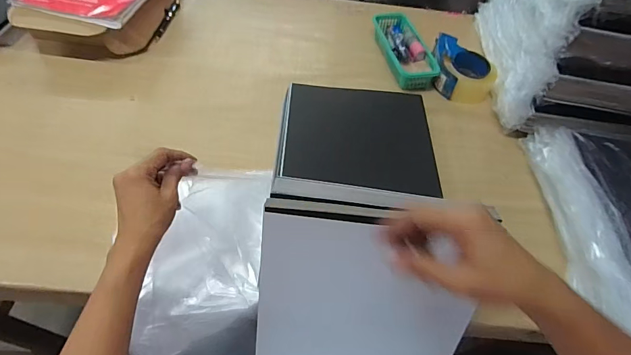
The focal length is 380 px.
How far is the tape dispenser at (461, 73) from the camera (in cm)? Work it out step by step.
Opposite edges: (453, 36), (453, 102)
True span ≈ 13.8 cm
Span in the image = 102 - 36 = 66 px
Depth = focal length * true span / span in the image = 380 * 13.8 / 66 = 79.5 cm
